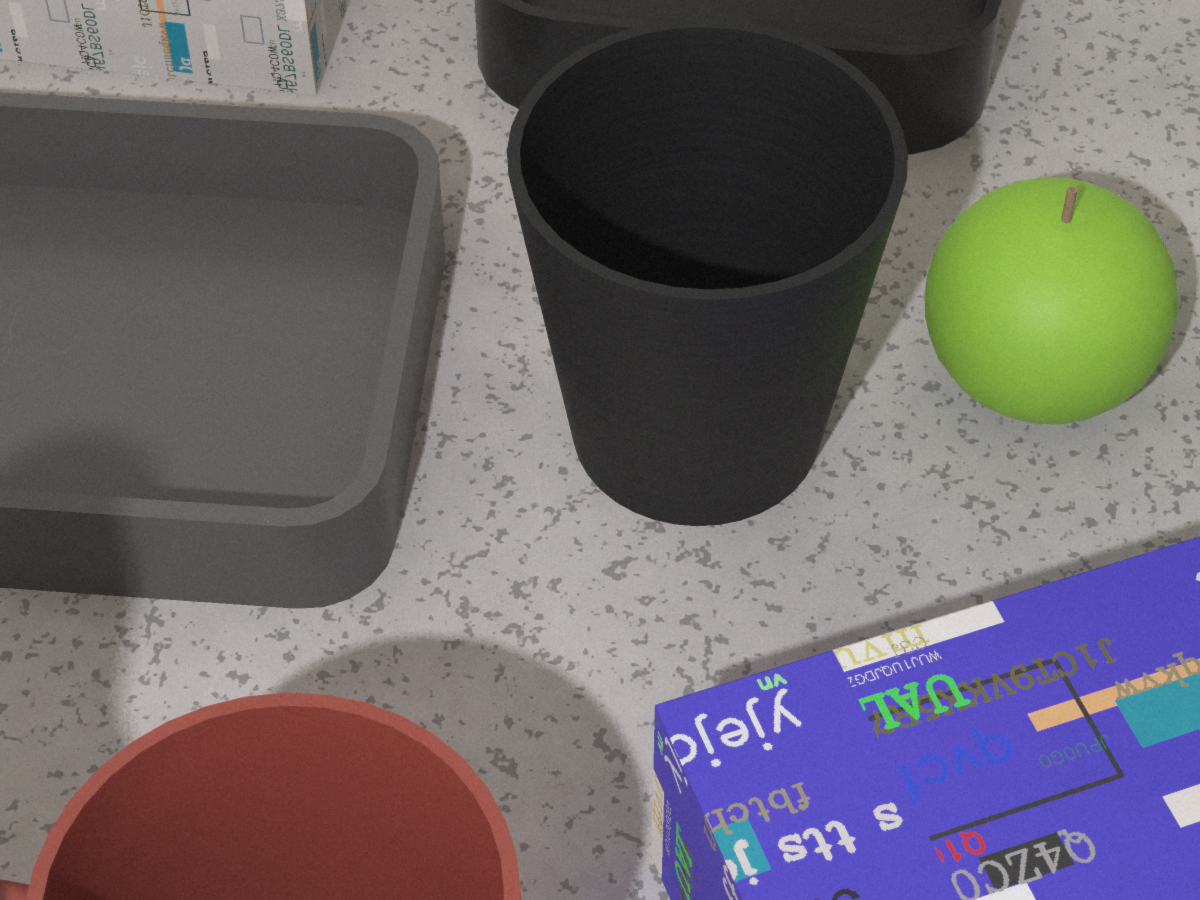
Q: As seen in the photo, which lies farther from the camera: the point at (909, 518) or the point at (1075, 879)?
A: the point at (909, 518)
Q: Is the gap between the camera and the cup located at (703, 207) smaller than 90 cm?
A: yep
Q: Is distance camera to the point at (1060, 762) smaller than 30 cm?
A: nope
